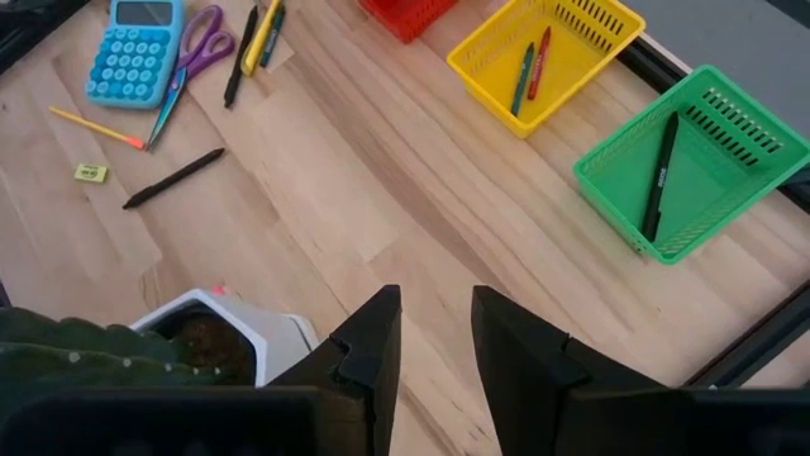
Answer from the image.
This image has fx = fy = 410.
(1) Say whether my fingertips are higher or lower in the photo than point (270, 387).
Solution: The fingertips are higher in the photo.
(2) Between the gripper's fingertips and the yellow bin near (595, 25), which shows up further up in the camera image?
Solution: In the camera image, the yellow bin near (595, 25) appears further up.
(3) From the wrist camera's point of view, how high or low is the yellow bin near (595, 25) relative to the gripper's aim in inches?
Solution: Roughly 4.1 inches up.
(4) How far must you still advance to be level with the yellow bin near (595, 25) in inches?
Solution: 14.5 inches forward.
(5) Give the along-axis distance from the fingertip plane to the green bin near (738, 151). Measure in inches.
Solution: I'd say 11.1 inches.
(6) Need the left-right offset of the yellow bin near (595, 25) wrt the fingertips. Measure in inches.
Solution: About 7.3 inches right, I think.
